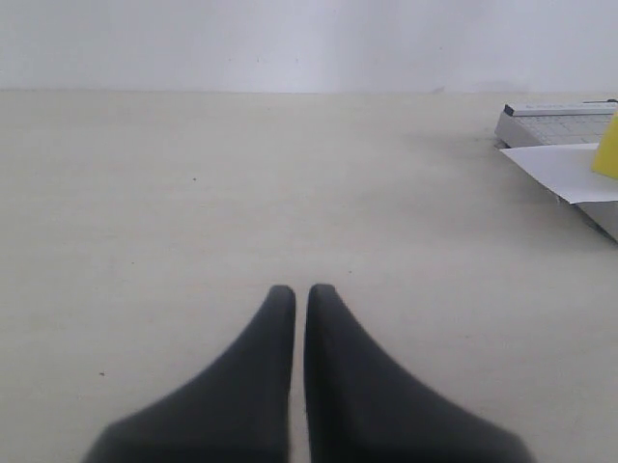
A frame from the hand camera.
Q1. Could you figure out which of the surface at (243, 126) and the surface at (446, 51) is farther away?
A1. the surface at (446, 51)

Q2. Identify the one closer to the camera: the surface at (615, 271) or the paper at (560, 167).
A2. the surface at (615, 271)

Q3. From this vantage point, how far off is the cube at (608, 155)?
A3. 46.7 cm

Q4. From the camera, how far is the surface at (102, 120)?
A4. 55.4 cm

